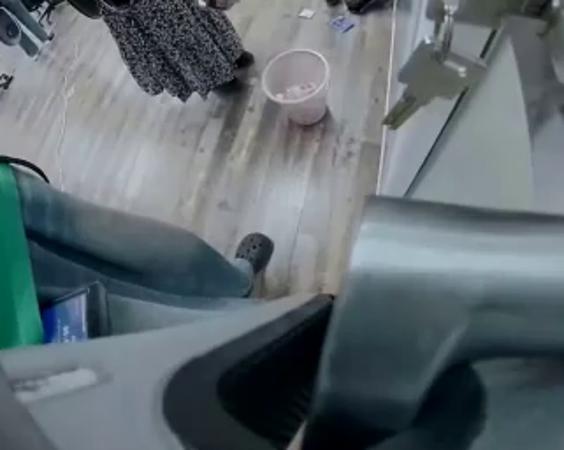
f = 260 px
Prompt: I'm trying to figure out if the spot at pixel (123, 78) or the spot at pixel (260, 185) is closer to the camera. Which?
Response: the spot at pixel (260, 185)

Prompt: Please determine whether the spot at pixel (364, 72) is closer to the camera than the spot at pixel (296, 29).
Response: yes

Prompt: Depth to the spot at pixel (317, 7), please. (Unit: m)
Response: 1.21 metres

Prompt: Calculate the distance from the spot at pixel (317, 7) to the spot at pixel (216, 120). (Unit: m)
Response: 0.90 metres

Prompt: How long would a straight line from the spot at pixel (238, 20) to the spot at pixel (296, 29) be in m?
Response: 0.44 metres

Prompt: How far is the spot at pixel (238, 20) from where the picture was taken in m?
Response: 1.38 metres

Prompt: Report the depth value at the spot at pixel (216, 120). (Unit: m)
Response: 1.27 metres

